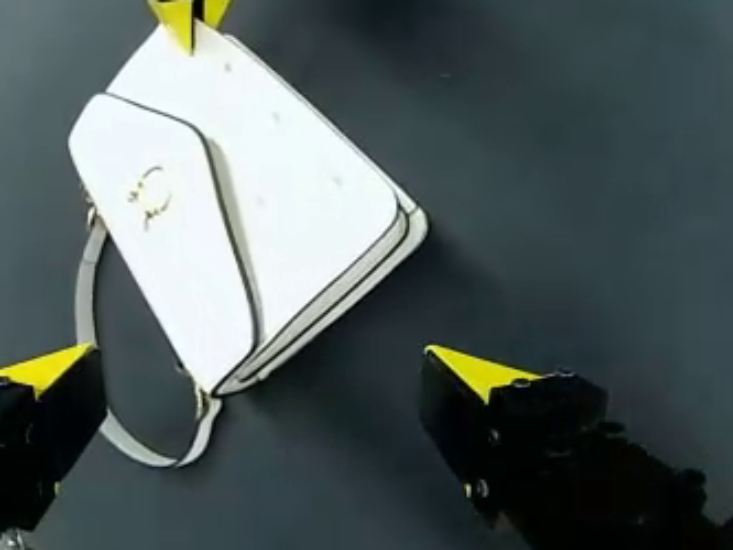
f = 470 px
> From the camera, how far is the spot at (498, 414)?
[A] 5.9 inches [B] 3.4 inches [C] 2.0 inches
[B] 3.4 inches
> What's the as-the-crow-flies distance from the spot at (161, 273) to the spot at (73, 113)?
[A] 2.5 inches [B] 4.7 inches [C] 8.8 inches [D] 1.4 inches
[C] 8.8 inches
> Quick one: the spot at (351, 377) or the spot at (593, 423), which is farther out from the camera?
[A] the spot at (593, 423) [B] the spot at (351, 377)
[B] the spot at (351, 377)
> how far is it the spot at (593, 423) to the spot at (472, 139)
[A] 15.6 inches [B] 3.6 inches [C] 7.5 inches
[C] 7.5 inches
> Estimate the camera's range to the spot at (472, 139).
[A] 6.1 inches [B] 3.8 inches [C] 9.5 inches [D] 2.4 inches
[C] 9.5 inches
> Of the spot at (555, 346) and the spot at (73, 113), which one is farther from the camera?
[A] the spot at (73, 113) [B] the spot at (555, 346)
[A] the spot at (73, 113)
